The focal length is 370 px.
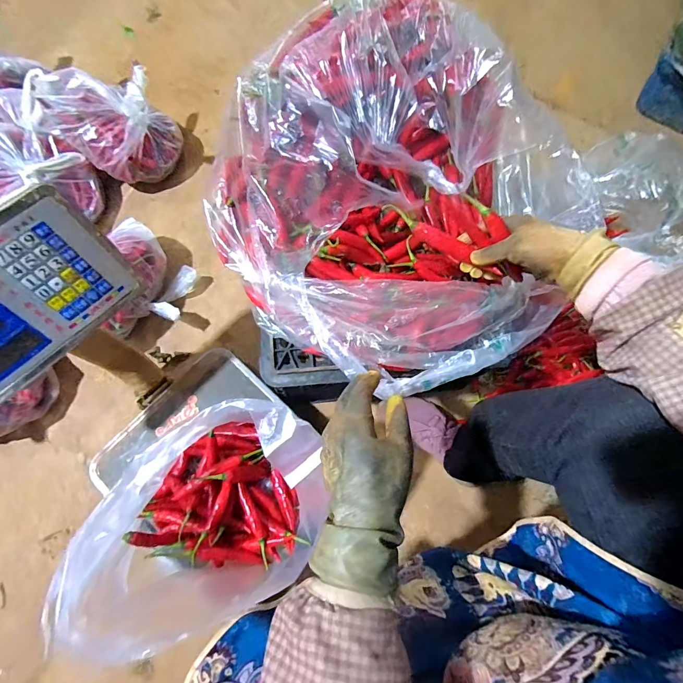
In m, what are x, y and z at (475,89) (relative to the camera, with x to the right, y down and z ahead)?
(0.163, -0.305, 0.443)

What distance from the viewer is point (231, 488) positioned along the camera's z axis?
0.525 metres

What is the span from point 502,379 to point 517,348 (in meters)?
0.317

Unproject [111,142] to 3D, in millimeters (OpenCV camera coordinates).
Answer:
(-462, -402, 735)

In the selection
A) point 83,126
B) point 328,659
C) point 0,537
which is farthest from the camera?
point 83,126

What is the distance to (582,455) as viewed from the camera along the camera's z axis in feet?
1.098

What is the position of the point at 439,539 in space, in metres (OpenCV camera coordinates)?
(0.179, 0.361, 0.666)

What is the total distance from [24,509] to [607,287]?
0.926 metres

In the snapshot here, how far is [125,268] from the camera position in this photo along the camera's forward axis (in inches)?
17.85

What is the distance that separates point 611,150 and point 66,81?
3.610 feet

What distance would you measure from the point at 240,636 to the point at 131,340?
0.536 metres

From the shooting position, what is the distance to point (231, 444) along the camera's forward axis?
0.577 meters

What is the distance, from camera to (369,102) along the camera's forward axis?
1.501 feet

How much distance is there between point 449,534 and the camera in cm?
66.8

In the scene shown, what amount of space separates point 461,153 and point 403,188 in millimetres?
108

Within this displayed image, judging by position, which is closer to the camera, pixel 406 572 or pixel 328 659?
pixel 328 659

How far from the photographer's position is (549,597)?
339mm

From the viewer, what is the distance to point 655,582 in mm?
302

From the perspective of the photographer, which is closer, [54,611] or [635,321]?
[635,321]

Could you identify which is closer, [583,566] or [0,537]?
[583,566]

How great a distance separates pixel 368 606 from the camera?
0.767 feet

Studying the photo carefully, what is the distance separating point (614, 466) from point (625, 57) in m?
1.333

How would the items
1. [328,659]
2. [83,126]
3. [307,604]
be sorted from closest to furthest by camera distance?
[328,659]
[307,604]
[83,126]
